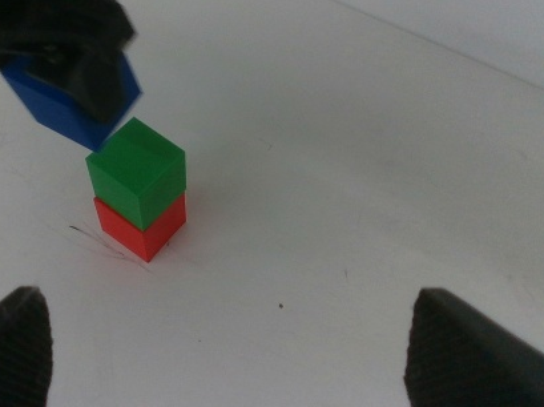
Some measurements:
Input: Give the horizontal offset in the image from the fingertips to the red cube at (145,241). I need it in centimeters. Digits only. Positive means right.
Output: -5.0
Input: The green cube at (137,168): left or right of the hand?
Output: left
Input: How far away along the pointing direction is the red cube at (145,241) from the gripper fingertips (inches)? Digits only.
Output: 12.3
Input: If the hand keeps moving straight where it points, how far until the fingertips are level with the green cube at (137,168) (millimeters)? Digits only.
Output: 285
